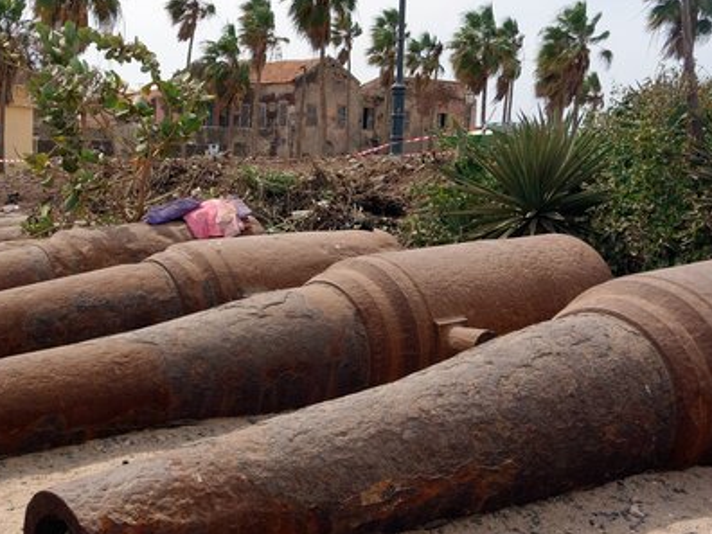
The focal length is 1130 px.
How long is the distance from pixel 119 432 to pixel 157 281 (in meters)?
1.71

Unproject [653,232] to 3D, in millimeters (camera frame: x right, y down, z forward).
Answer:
(2155, -244, 8464)

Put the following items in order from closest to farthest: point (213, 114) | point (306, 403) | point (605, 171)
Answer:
1. point (306, 403)
2. point (605, 171)
3. point (213, 114)

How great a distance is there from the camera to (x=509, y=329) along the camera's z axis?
6051 millimetres

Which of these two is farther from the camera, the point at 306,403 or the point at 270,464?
the point at 306,403

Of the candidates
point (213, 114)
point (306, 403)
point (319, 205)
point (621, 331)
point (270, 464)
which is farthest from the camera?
point (213, 114)

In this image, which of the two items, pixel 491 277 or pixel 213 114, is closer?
pixel 491 277

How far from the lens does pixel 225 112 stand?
4869cm

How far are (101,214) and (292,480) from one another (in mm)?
8858

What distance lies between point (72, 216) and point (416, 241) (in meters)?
3.84

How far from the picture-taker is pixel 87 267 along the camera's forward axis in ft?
27.4

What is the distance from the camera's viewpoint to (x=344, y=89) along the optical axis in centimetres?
5106

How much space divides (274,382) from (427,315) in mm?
854

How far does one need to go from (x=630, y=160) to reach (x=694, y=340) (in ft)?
15.5

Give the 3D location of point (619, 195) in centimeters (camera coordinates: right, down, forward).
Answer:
(201, -55, 891)

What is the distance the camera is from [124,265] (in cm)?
776

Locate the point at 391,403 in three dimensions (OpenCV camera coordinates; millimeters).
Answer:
(127, 499, 4144)

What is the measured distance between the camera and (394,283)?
593cm

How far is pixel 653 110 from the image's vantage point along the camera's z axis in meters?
9.42

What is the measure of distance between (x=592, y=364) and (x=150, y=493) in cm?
188

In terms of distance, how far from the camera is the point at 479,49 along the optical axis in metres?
44.4

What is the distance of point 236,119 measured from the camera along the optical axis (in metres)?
51.6
